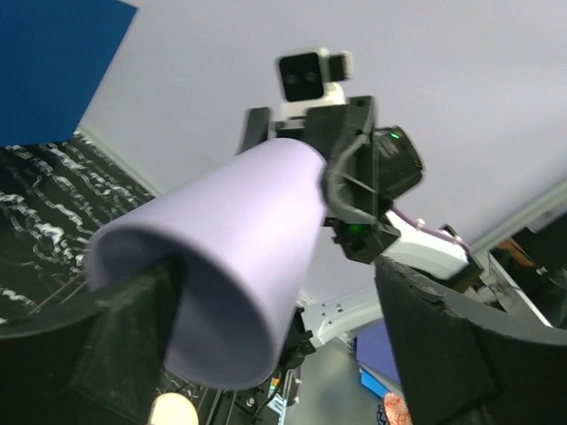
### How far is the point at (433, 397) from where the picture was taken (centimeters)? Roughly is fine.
9 cm

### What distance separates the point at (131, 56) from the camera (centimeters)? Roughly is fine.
76 cm

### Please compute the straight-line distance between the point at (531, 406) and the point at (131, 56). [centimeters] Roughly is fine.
89 cm

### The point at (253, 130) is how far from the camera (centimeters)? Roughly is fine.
28 cm

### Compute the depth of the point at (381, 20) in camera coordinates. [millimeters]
669 mm

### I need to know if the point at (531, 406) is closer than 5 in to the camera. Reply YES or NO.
YES

